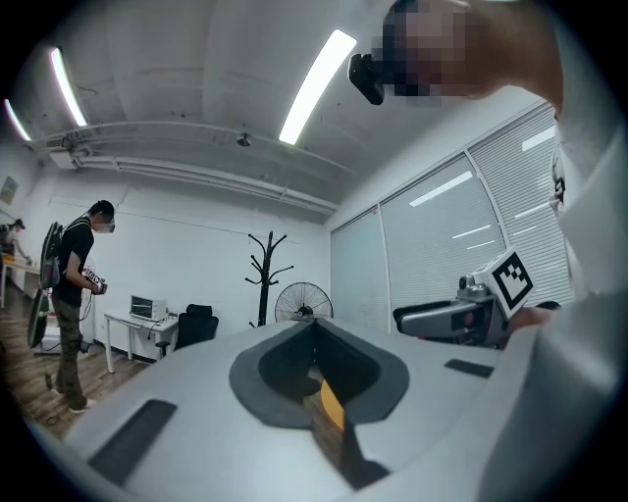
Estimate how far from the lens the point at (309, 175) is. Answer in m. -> Approximately 2.738 m.
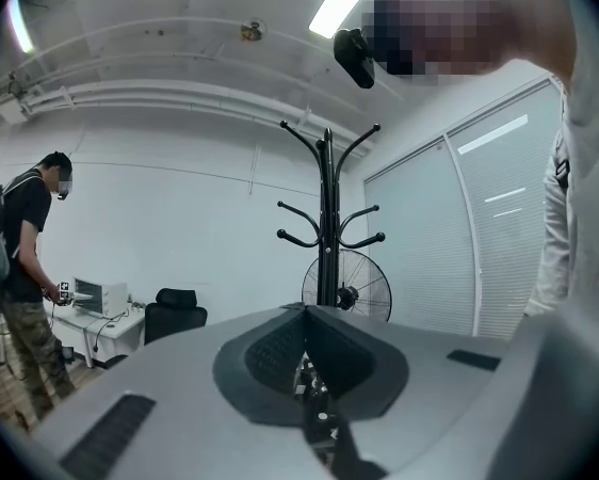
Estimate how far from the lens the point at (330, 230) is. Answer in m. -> Approximately 0.393 m.
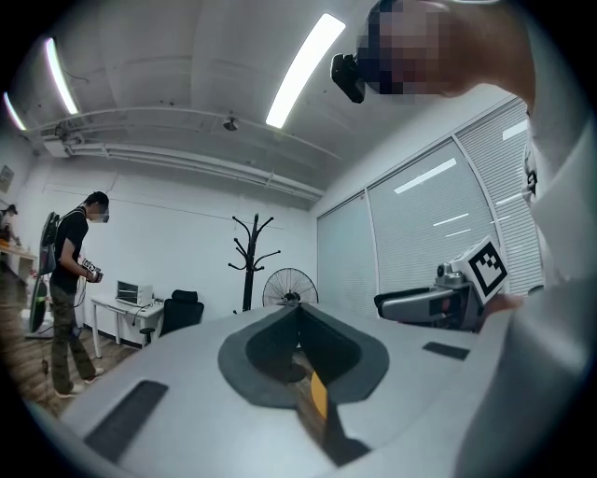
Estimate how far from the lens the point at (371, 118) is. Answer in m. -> Approximately 1.616 m.
